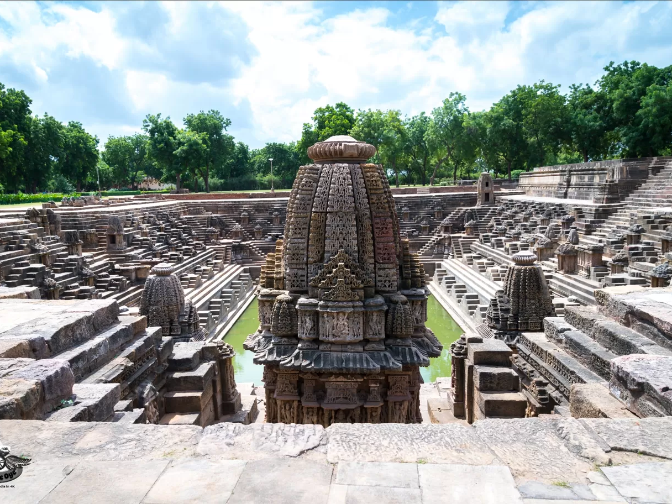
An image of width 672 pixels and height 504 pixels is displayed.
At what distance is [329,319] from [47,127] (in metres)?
44.9

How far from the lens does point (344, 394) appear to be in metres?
6.85

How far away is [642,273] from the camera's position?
13.9 meters

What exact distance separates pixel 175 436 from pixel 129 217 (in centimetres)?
2362

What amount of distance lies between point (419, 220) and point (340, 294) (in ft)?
82.4

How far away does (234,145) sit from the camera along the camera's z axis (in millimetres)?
53257

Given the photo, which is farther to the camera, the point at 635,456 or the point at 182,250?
the point at 182,250

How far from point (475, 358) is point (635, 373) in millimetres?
3805

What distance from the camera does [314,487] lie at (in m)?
2.52

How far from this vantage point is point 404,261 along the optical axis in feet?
24.8

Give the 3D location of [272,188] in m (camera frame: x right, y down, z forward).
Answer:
(-6.26, -6.25, 44.97)

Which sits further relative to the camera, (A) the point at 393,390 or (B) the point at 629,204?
(B) the point at 629,204

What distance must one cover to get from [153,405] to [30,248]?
1266 centimetres

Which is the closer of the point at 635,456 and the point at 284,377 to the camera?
the point at 635,456

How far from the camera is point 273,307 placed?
23.7 feet

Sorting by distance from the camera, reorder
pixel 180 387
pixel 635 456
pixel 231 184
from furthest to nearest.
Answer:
pixel 231 184, pixel 180 387, pixel 635 456

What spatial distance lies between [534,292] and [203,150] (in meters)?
42.1

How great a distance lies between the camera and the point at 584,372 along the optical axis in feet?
17.1

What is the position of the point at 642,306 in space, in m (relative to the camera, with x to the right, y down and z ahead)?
(3.33, 0.60, 5.05)

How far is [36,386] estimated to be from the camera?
3.50 metres

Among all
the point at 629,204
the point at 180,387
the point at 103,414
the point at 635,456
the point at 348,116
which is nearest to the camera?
the point at 635,456

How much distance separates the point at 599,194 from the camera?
2202 centimetres

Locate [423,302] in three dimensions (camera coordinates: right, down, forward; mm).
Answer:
(1371, 788, 7255)
